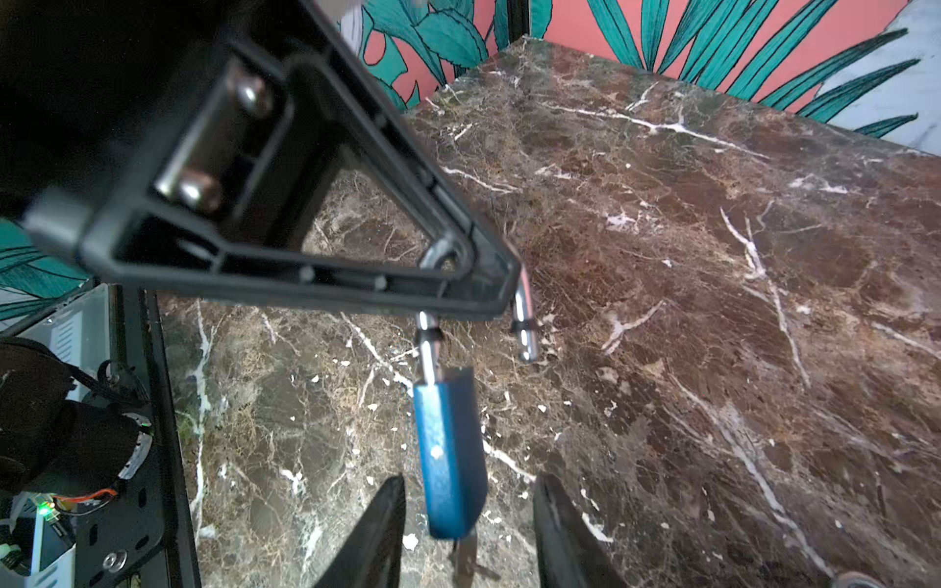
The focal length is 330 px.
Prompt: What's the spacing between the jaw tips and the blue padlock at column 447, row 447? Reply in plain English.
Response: Straight-line range from the fingertips to the blue padlock at column 447, row 447: 0.9 inches.

